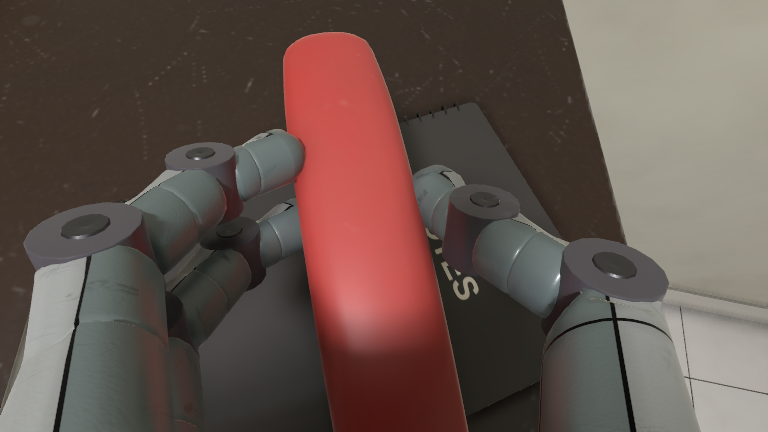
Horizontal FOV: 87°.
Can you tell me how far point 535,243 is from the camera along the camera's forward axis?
0.09 m

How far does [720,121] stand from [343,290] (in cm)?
59.2

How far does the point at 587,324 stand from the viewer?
0.230 feet

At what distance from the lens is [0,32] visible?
25.8cm

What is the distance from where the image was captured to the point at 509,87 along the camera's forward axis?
266mm

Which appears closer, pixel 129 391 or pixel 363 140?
pixel 129 391

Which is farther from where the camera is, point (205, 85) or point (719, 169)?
point (719, 169)

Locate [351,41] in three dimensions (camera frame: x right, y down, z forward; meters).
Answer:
(-0.011, -0.061, 0.142)

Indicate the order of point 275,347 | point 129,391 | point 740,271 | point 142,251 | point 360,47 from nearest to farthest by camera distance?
point 129,391, point 142,251, point 360,47, point 275,347, point 740,271

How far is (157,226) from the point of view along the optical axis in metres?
0.08

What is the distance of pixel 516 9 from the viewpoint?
11.79 inches

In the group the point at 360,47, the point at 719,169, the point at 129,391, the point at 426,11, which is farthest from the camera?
the point at 719,169

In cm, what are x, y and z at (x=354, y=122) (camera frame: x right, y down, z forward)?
(-0.9, -2.8, 12.3)

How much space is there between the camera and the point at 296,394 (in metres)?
0.17

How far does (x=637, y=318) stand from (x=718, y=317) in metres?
1.27

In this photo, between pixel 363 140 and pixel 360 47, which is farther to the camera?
pixel 360 47

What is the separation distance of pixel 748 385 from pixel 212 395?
1.26 metres

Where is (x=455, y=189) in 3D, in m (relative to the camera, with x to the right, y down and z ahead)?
(0.019, -0.007, 0.110)

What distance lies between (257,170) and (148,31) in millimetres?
230

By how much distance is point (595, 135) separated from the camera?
253 mm

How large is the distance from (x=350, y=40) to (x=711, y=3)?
1.367 feet

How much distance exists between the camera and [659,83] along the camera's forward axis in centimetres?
46.5

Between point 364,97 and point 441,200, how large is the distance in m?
0.04
